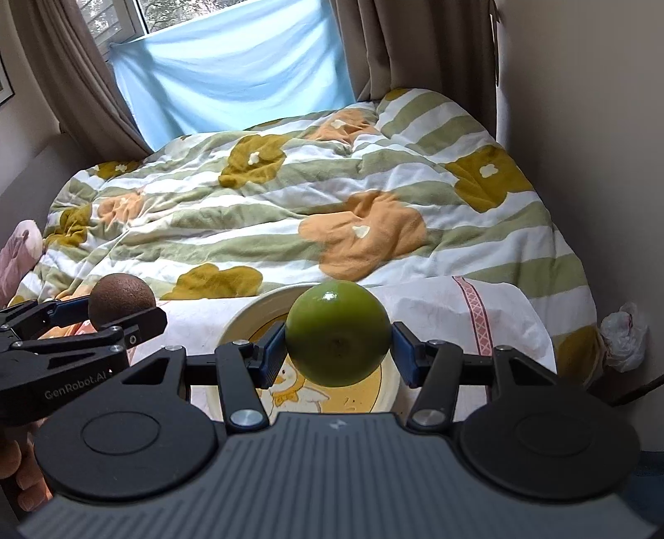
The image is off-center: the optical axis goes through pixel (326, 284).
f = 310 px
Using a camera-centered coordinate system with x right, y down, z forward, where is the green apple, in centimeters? (0.1, 2.8, 11.9)
